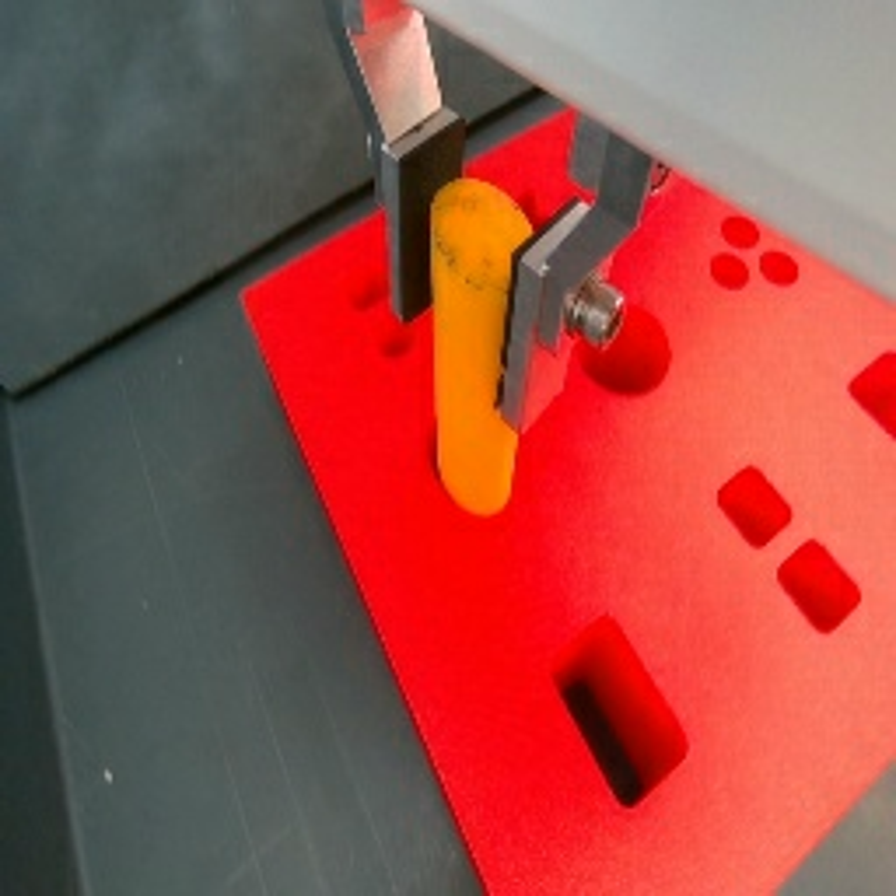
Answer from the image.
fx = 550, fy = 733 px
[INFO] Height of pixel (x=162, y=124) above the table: 54 millimetres.
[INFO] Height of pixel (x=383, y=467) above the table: 48 millimetres.
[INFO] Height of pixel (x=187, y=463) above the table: 0 millimetres.
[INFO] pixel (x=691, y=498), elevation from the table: 48 millimetres.
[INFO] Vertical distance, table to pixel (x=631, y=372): 25 millimetres.
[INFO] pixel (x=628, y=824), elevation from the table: 49 millimetres.
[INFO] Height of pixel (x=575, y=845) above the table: 48 millimetres.
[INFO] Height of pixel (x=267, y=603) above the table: 0 millimetres.
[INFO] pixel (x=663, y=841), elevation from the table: 49 millimetres.
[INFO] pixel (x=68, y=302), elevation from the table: 22 millimetres.
